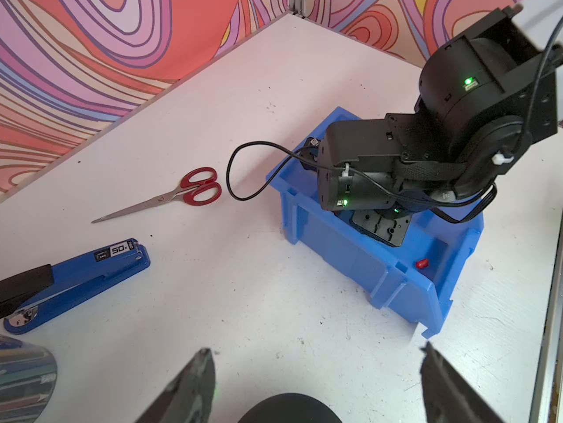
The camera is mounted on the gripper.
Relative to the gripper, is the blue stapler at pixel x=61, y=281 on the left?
Yes
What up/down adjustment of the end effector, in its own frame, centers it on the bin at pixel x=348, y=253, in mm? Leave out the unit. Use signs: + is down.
118
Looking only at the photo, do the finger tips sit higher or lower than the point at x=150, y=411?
Higher
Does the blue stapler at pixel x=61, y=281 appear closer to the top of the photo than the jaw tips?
Yes
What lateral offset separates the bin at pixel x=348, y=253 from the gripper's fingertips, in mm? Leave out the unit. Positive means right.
38
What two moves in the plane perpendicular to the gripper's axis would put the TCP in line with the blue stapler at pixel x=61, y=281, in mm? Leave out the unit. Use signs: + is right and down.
(-279, 135)
